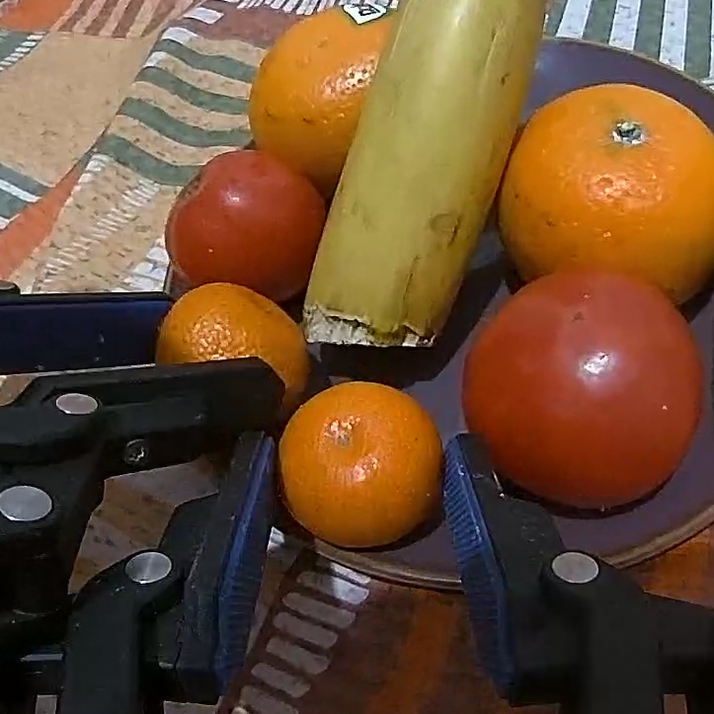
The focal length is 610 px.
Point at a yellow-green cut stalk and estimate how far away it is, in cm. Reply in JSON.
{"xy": [446, 95], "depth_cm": 13.1}
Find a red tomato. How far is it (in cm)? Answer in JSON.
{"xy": [583, 375], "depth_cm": 10.1}
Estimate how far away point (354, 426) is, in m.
0.113
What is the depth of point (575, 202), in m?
0.128
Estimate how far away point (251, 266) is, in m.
0.157
